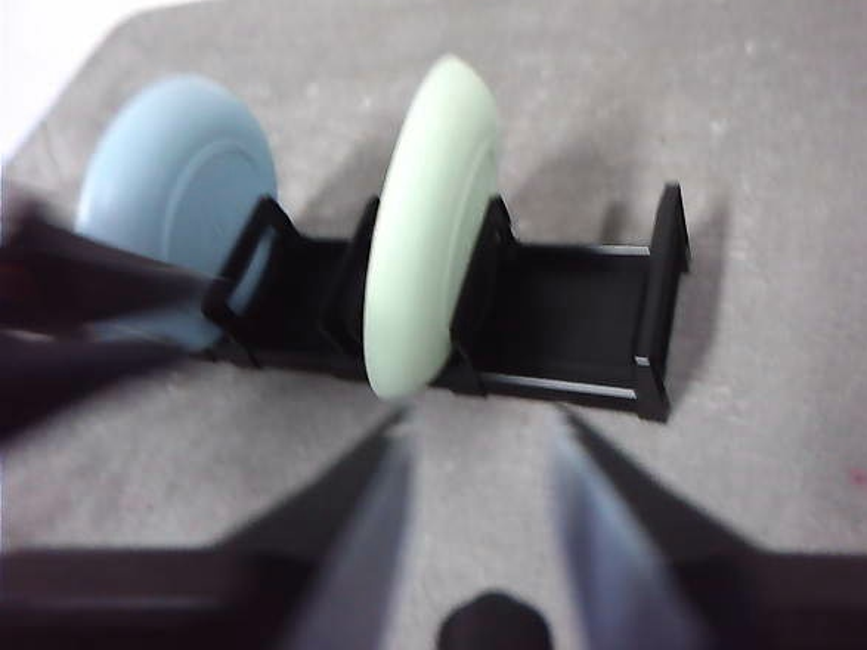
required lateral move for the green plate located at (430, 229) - left
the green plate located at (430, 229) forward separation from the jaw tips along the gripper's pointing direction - 19.3 cm
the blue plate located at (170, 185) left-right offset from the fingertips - 19.0 cm left
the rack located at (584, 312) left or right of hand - right
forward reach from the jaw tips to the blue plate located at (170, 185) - 29.8 cm
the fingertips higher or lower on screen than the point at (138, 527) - higher
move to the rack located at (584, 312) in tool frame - 6.7 cm right, 10.1 cm down, 30.6 cm forward
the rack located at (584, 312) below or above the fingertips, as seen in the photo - above
